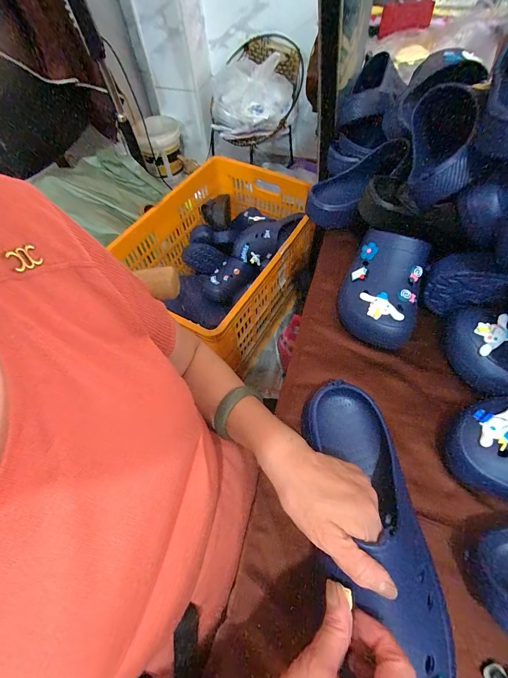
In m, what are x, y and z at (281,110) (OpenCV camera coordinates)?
(0.132, -1.108, 1.423)

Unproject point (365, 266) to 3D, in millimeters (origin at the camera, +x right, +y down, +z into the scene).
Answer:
(163, -105, 427)

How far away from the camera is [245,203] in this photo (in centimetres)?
115.2

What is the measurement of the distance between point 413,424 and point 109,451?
34.5cm

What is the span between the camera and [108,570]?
0.177 meters

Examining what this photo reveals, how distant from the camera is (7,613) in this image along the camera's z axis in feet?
0.487

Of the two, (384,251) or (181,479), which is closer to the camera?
(181,479)

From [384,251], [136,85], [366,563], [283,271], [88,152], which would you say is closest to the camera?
[366,563]

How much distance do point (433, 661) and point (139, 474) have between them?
26.6 cm

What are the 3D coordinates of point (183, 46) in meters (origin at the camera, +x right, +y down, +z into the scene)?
(-0.319, -1.332, 1.332)

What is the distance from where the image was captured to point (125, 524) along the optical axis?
0.190 metres

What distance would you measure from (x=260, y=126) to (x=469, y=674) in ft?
5.459

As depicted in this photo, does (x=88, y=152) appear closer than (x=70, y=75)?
No

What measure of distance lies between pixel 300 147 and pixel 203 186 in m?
0.901

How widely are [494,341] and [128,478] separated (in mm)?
426

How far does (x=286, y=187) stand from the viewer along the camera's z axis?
39.69 inches

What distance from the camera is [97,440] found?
0.191 metres

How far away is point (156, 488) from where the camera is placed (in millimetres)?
210

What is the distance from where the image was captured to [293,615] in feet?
0.883

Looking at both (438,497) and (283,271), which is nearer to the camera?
(438,497)

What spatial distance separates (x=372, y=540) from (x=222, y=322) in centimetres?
53.9

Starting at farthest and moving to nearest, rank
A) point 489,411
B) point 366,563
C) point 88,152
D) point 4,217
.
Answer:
point 88,152 → point 489,411 → point 366,563 → point 4,217

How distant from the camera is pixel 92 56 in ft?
3.025
